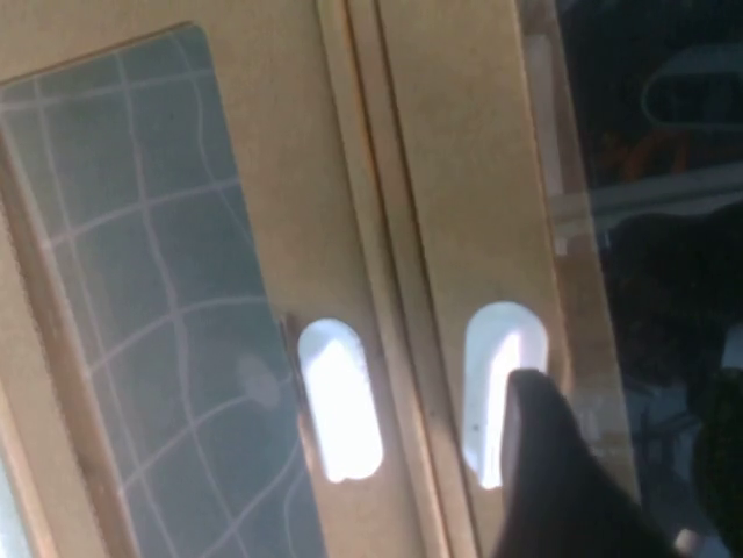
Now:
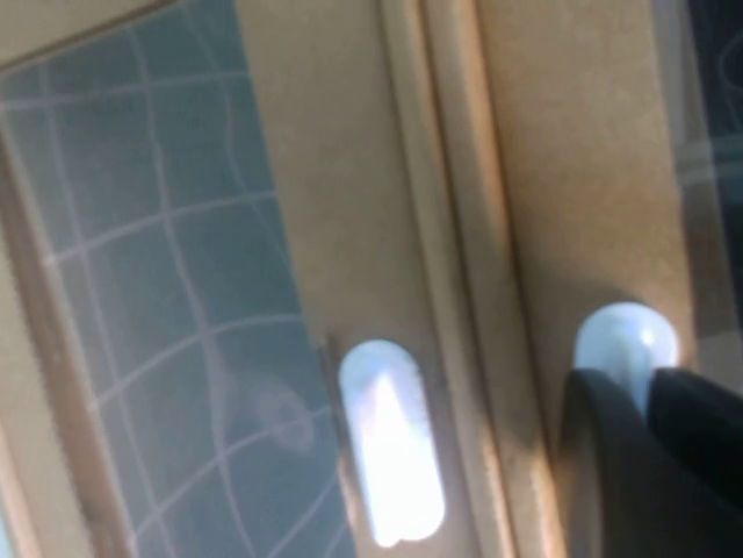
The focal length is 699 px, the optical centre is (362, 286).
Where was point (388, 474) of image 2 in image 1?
[329, 408]
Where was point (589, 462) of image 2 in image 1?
on the gripper
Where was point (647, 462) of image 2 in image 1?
on the gripper
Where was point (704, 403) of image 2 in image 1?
on the gripper
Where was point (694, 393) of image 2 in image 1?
on the gripper
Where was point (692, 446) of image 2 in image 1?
on the gripper
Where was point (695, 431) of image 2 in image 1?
on the gripper
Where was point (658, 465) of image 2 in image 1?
on the gripper
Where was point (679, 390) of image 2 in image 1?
on the gripper
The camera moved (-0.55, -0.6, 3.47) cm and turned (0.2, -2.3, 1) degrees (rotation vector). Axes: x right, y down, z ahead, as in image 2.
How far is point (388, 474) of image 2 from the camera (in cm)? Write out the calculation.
Match in image 1: (329, 408)
Lens distortion: small
Without the rotation = (329, 408) rotated by (-0.2, 2.3, -1) degrees = (359, 411)
Disparity in y = 411 - 474 = -63 px
Pixels from centre = 411 - 286 = 125 px
Depth = (focal length * move down - pixels from centre * move ahead) / disparity = (699 * (-0.6) - 125 * 3.47) / (-63) = (-419.4 - 433.75) / (-63) = -853.15 / (-63) = 13.5 cm
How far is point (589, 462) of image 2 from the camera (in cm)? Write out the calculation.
Match in image 1: it moves with the camera, so can't triangulate
Depth ~ 8.0 cm
